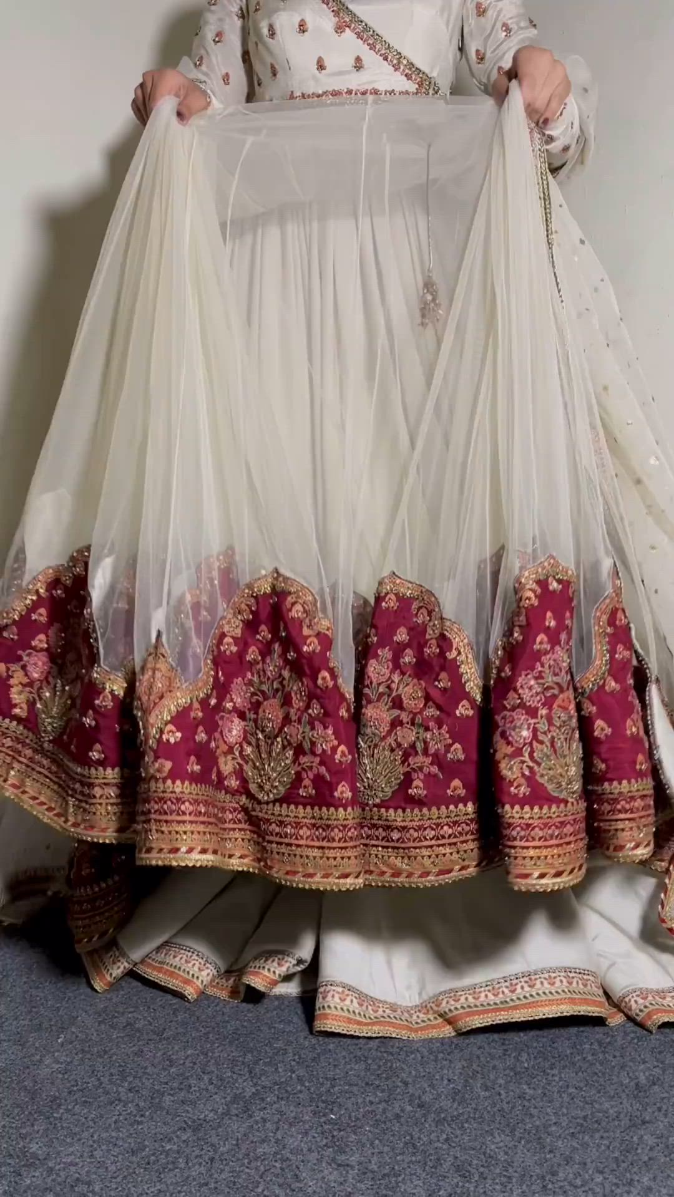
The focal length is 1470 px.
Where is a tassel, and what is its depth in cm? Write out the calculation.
Location: (429, 283)
Opposite edges: (429, 146), (429, 326)
Span in pixels = 326 - 146 = 180 px
Physical span ≈ 22.0 cm
Distance from the camera = focal length · physical span / span in pixels = 1470 · 22.0 / 180 = 179.7 cm
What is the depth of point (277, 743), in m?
1.692
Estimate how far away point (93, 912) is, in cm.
189.6
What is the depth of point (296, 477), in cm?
175.9
